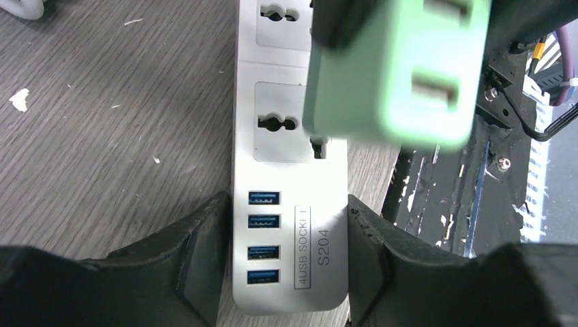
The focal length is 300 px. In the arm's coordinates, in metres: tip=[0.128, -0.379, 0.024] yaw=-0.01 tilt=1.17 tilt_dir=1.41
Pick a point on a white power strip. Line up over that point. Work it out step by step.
White power strip: at (289, 225)
Going straight down, the gripper lands at: (283, 200)
Error right in the image ≈ -0.008 m, after correcting for the viewing angle (in raw pixels, the point is right of the landing spot)
Error up in the image ≈ -0.015 m
Image right, in the arm's axes = (cos(yaw), sin(yaw)) = (cos(-0.01), sin(-0.01)) = (1.000, -0.010)
Image up, in the arm's axes = (-sin(yaw), cos(yaw)) = (0.010, 1.000)
Move = error right * image right + error up * image up = -0.008 * (1.000, -0.010) + (-0.015) * (0.010, 1.000) = (-0.008, -0.015) m
Target = tip + move = (0.128, -0.379) + (-0.008, -0.015) = (0.120, -0.394) m
Distance to move = sqrt((-0.008)^2 + (-0.015)^2) = 0.017 m
Lined up before moving (within 0.02 m)? 0.017 < 0.02, so yes
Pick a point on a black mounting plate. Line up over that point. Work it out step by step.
Black mounting plate: at (471, 197)
Going straight down, the gripper lands at: (283, 200)
Error right in the image ≈ 0.145 m
Error up in the image ≈ 0.010 m
Image right, in the arm's axes = (cos(yaw), sin(yaw)) = (cos(-0.01), sin(-0.01)) = (1.000, -0.010)
Image up, in the arm's axes = (-sin(yaw), cos(yaw)) = (0.010, 1.000)
Move = error right * image right + error up * image up = 0.145 * (1.000, -0.010) + 0.010 * (0.010, 1.000) = (0.145, 0.009) m
Target = tip + move = (0.128, -0.379) + (0.145, 0.009) = (0.273, -0.370) m
Distance to move = sqrt(0.145^2 + 0.009^2) = 0.145 m
Lined up before moving (within 0.02 m)? 0.145 >= 0.02, so no
